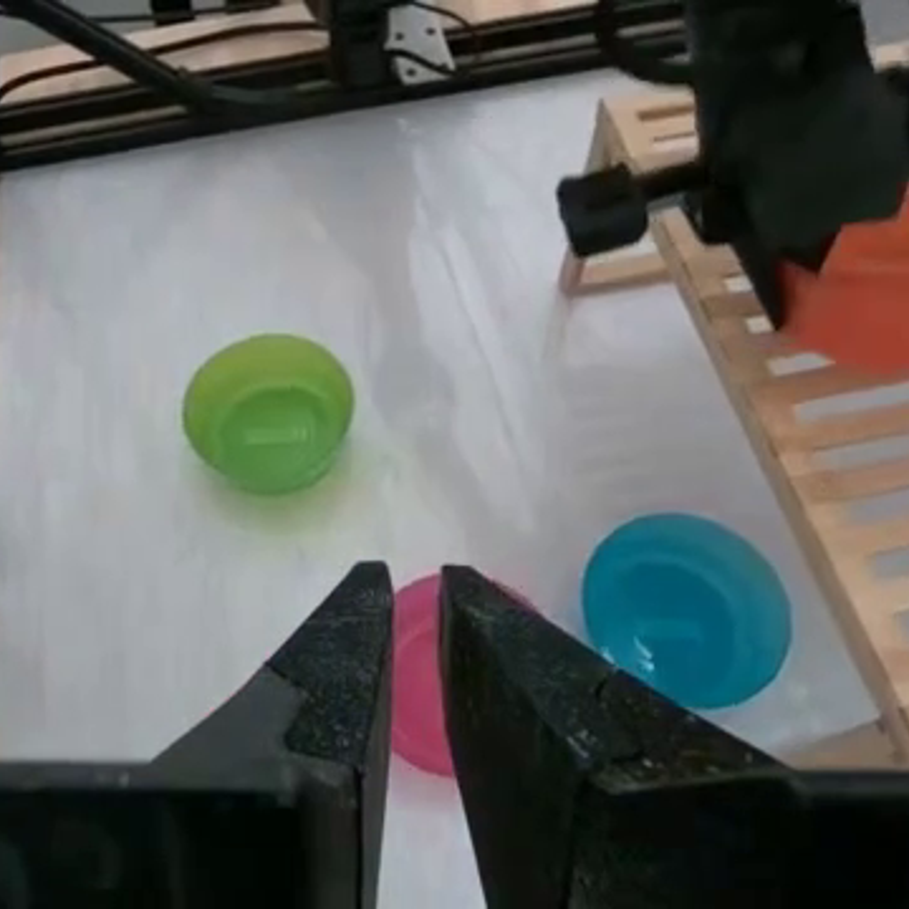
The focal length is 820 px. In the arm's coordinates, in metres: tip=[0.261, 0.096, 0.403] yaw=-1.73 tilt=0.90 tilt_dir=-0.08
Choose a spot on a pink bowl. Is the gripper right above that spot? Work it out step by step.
Pink bowl: at (417, 672)
Where the gripper would land: (439, 869)
Gap right in the picture ≈ -0.007 m
Gap up in the picture ≈ 0.113 m
Picture right, in the arm's axes = (cos(yaw), sin(yaw)) = (cos(-1.73), sin(-1.73)) = (-0.159, -0.987)
Picture up, in the arm's axes = (-sin(yaw), cos(yaw)) = (0.987, -0.159)
Move = gap right × picture right + gap up × picture up = -0.007 × (-0.159, -0.987) + 0.113 × (0.987, -0.159) = (0.113, -0.011) m
New position = tip + move = (0.261, 0.096) + (0.113, -0.011) = (0.374, 0.085) m
Distance to move = √(0.113² + (-0.011)²) = 0.114 m
Lined up (within 0.02 m)? 0.114 ≥ 0.02, so no
